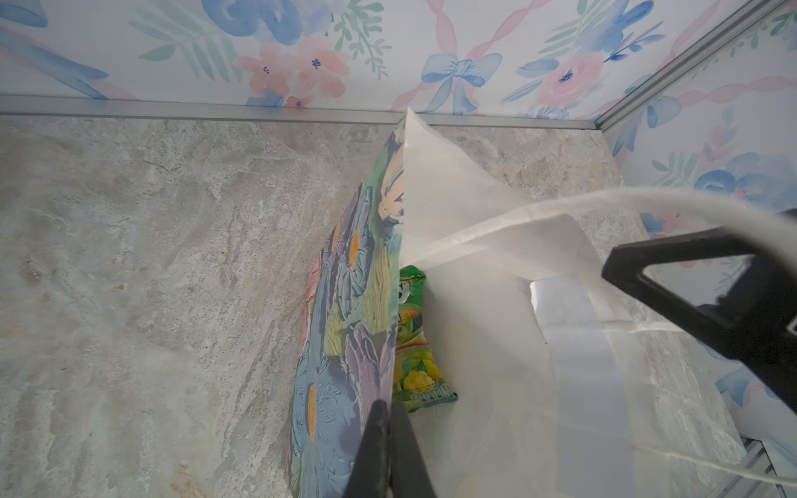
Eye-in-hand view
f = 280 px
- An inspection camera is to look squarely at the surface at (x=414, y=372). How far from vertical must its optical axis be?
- 7 degrees
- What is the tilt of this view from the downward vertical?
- 28 degrees
